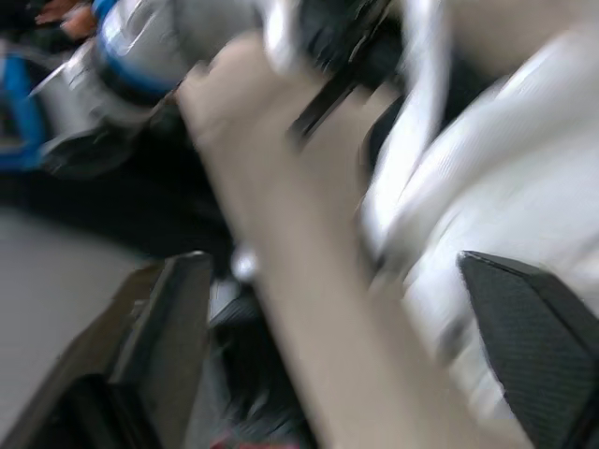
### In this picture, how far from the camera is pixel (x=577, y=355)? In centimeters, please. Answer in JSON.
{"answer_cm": 6.0}

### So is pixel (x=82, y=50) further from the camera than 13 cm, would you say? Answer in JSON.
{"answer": true}

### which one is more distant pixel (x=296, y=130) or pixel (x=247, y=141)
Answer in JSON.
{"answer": "pixel (x=247, y=141)"}

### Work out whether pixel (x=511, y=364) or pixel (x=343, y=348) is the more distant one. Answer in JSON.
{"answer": "pixel (x=343, y=348)"}

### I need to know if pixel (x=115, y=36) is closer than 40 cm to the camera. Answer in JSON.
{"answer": true}

